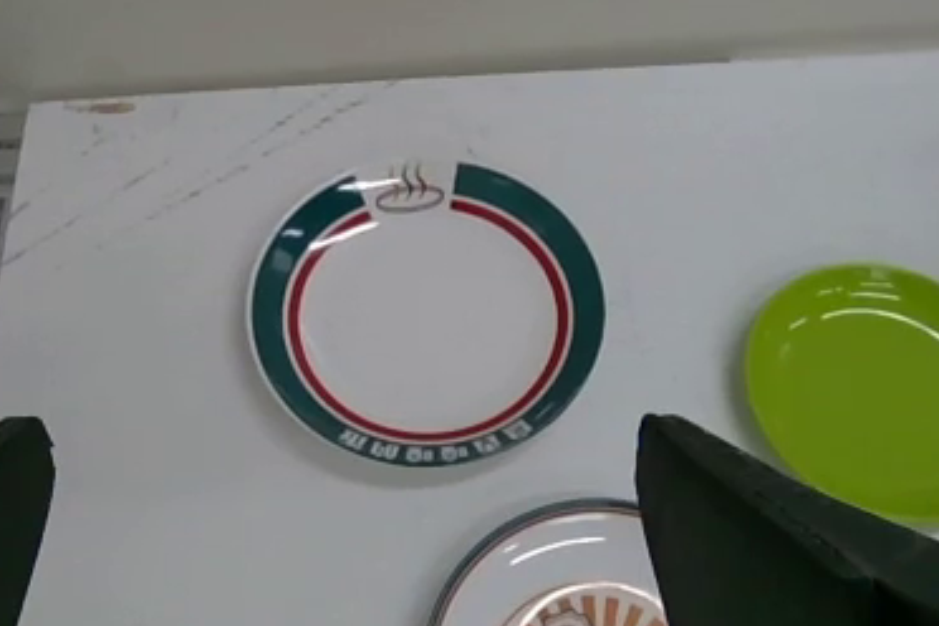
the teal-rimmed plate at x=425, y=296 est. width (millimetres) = 202
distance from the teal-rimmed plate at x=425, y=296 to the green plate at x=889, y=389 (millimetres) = 260
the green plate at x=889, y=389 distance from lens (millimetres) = 533
